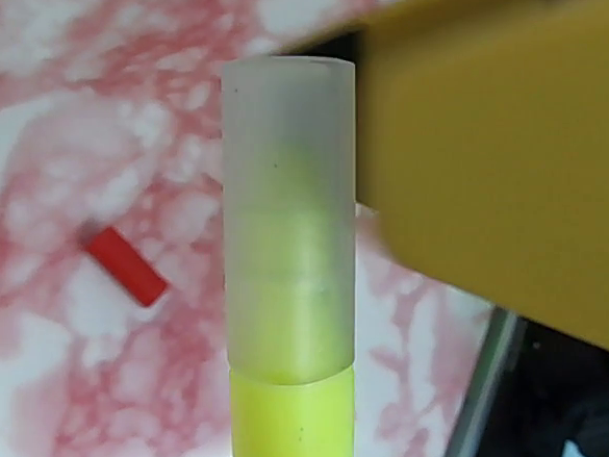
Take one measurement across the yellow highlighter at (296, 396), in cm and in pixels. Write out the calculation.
Actual span ≈ 1.4 cm
Endpoints: (231, 396), (353, 396)
Span in pixels = 353 - 231 = 122 px
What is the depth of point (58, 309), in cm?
28.4
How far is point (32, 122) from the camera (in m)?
0.309
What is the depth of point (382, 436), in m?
0.355
